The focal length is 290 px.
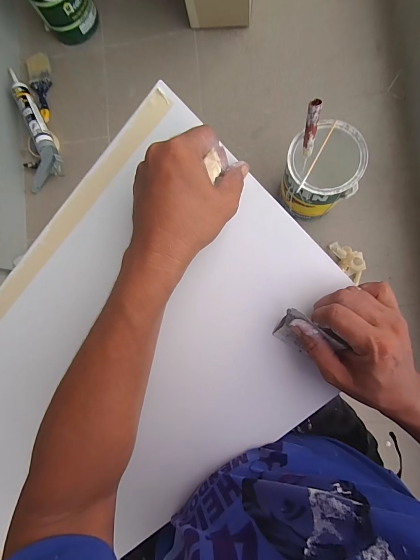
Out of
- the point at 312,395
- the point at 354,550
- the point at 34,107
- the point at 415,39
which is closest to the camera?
the point at 354,550

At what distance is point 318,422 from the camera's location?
381 mm

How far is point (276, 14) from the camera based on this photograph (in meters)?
0.866

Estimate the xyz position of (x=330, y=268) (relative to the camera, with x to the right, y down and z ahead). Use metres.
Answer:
(0.129, -0.012, 0.302)

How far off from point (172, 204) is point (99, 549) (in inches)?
10.82

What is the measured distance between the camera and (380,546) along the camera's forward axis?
0.646 ft

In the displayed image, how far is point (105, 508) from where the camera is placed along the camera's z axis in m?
0.263

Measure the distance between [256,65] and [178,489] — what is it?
1.067 m

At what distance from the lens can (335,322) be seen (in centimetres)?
25.6

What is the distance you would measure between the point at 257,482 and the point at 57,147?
1.025 meters

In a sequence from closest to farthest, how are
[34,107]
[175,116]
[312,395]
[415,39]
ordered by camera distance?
[175,116] → [312,395] → [415,39] → [34,107]

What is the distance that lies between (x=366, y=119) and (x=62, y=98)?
0.934 m

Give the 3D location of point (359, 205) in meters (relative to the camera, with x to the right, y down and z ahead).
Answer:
(0.421, -0.209, 0.795)

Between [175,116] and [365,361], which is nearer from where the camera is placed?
[365,361]

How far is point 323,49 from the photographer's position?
84.8cm

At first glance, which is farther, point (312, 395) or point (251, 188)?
point (312, 395)

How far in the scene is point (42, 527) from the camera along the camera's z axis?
0.742 feet

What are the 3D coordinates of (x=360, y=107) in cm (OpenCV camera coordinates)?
(42.7, -48.7, 80.6)

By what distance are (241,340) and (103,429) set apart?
0.180 meters

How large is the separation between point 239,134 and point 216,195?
2.397ft

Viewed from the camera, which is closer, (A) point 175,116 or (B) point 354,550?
(B) point 354,550

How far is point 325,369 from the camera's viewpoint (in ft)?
0.916

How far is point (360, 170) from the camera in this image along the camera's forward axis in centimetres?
60.8
